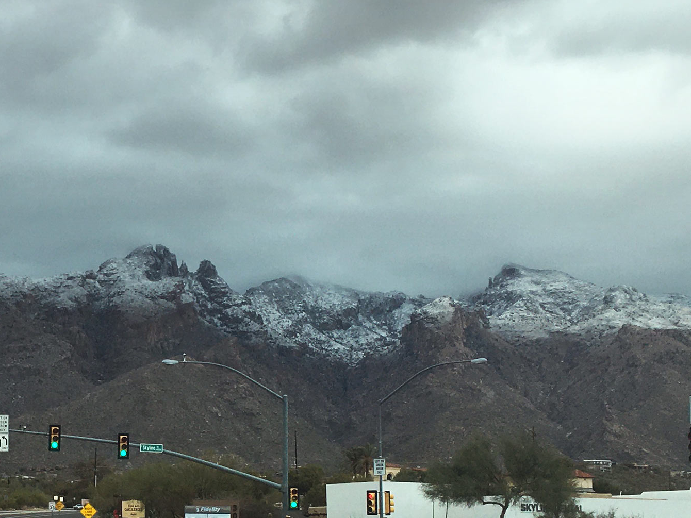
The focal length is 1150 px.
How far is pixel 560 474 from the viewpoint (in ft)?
259

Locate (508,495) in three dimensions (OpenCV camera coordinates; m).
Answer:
(11.25, 16.37, 79.52)

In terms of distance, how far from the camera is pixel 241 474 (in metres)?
48.3

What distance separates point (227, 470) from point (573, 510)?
39.3 metres

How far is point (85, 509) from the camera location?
69965 mm

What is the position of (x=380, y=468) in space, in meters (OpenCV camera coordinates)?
(1.69, 10.17, 55.89)

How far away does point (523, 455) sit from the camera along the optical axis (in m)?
79.4

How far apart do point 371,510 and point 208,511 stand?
14.9 m

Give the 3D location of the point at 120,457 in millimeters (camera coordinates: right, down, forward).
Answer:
(-9714, 8590, 49669)

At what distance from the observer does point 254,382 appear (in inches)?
1905

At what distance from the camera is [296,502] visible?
49550 millimetres

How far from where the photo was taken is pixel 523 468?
79.4 m

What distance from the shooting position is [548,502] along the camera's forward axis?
255ft

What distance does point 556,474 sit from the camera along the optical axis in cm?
7877
